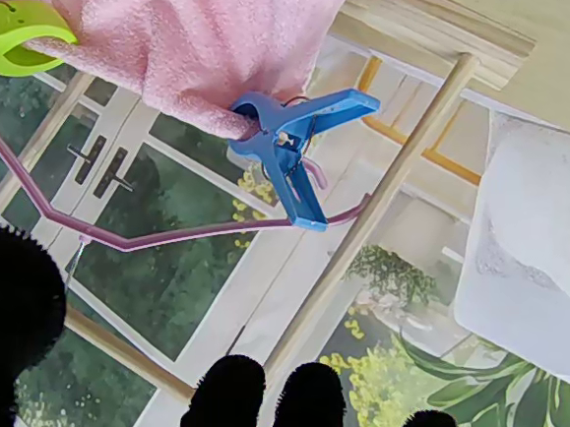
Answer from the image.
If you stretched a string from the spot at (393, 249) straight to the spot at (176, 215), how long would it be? Roughly 27 centimeters
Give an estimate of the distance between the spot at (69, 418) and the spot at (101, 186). Roughly 32 centimeters
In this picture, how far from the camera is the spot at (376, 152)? Roughly 63 centimeters
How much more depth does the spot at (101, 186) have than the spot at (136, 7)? Roughly 30 centimeters
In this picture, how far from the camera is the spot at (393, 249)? Roughly 62 centimeters
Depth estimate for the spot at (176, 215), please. Roughly 68 centimeters
